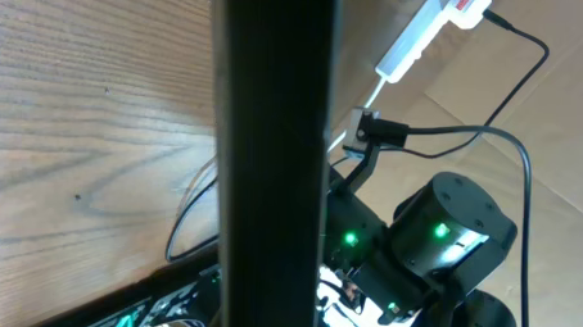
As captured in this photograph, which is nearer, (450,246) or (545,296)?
(450,246)

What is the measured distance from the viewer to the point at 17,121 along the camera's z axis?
0.194 meters

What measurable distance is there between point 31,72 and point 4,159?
2.08 inches

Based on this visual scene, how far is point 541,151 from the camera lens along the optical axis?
85.6cm

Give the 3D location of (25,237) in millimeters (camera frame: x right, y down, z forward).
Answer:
(-172, 48, 257)

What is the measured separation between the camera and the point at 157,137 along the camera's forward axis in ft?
0.959

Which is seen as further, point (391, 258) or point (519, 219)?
point (519, 219)

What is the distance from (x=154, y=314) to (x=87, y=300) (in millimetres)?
106

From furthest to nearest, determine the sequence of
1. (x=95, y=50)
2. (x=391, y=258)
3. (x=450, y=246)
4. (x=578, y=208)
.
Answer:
(x=578, y=208)
(x=391, y=258)
(x=450, y=246)
(x=95, y=50)

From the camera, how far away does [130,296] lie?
1.452ft

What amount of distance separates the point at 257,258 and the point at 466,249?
0.858ft

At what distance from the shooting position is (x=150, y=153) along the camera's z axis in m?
0.301

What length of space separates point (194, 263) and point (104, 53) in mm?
375

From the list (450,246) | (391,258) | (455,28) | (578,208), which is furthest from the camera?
(578,208)

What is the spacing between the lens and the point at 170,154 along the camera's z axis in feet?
1.055

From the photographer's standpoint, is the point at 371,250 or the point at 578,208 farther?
the point at 578,208

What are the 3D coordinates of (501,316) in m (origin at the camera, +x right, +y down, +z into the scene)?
(0.165, 0.121, 0.332)

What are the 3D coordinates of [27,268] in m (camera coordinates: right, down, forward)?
(-0.187, 0.075, 0.283)

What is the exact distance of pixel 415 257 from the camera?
30.0cm

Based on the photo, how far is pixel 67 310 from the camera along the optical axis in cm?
37.7

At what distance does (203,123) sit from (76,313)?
23.1cm

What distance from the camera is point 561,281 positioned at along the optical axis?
0.846 meters

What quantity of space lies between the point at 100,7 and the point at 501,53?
0.881m
